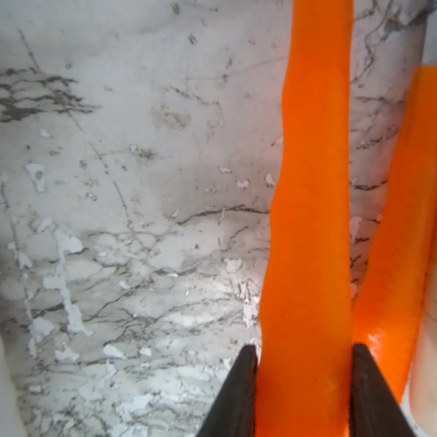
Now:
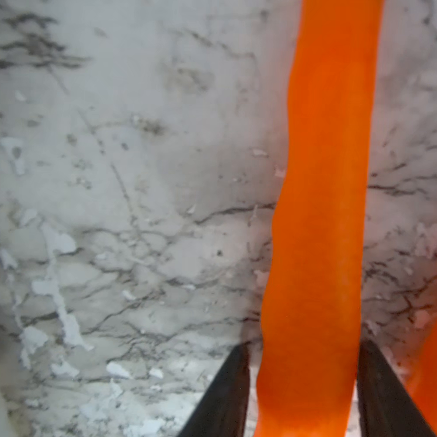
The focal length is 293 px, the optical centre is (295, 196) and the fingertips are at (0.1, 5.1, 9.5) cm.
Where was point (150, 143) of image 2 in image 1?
[144, 165]
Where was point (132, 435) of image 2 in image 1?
[123, 412]
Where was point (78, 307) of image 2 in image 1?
[81, 297]
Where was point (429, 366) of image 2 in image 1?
[357, 324]
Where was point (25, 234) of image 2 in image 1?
[40, 238]
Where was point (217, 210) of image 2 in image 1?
[195, 213]
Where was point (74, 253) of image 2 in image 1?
[80, 252]
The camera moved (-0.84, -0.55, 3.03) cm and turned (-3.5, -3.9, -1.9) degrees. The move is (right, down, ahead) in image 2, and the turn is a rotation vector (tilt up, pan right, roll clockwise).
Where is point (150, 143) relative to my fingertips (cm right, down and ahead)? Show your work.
Same point in image 1: (144, 165)
Lens distortion: small
With the camera's turn undone = (144, 165) rotated by (3.5, 3.9, 1.9) degrees = (169, 143)
Parallax in x = 169 − 150 = 19 px
Pixels from centre = 169 − 295 = -126 px
Depth = (focal length × move right − pixels from centre × move ahead) ÷ parallax = (293 × (-0.84) − (-126) × 3.03) ÷ 19 = (-246.12 − (-381.78)) ÷ 19 = 135.66 ÷ 19 = 7.1 cm
Right of the camera = (x − centre x) × depth ÷ focal length = (150 − 295) × 7.1 ÷ 293 = -3.5 cm
Down from the camera = (y − centre y) × depth ÷ focal length = (143 − 196) × 7.1 ÷ 293 = -1.3 cm
Offset = (right, down, depth) − fingertips = (-3.5, -1.3, 7.1) − (0.1, 5.1, 9.5) = (-3.6, -6.4, -2.4) cm
Would closing now pinch that exact spot? no
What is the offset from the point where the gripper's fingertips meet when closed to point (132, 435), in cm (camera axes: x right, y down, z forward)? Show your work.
Same point in image 1: (123, 412)
Lens distortion: small
With the camera's turn undone = (123, 412) rotated by (3.5, 3.9, 1.9) degrees = (149, 374)
Parallax in y = 374 − 435 = -61 px
Pixels from centre = 374 − 196 = 178 px
Depth = (focal length × move down − pixels from centre × move ahead) ÷ parallax = (293 × (-0.55) − 178 × 3.03) ÷ (-61) = (-161.15 − 539.34) ÷ (-61) = -700.49 ÷ (-61) = 11.5 cm
Right of the camera ≈ -6.4 cm
Down from the camera ≈ 8.8 cm
Offset = (right, down, depth) − fingertips = (-6.4, 8.8, 11.5) − (0.1, 5.1, 9.5) = (-6.5, 3.7, 2.0) cm
Would closing now pinch that exact spot? no
